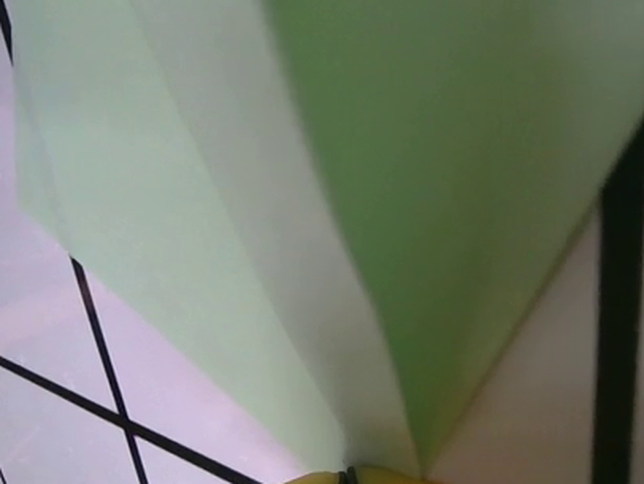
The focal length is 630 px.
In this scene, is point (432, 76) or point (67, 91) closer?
point (432, 76)

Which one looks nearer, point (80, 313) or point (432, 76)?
point (432, 76)

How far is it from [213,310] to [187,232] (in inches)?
0.51

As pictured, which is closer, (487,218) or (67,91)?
(487,218)

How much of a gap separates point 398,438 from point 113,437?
0.281 ft

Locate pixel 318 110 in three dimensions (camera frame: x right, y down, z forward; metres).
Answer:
(0.000, -0.015, 0.072)

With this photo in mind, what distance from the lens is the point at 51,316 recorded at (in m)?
0.14

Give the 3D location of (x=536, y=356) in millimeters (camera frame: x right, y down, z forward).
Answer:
(23, 12, 65)

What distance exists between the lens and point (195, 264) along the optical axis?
0.10 m

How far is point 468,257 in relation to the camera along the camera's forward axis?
6.6cm

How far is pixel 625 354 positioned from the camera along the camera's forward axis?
59mm

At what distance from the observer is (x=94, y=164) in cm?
10.6

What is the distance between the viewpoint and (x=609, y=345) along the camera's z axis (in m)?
0.06

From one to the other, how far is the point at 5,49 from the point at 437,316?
0.09m

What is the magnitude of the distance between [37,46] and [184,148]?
0.119ft

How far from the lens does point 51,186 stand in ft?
0.39

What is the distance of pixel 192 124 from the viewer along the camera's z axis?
8.7cm
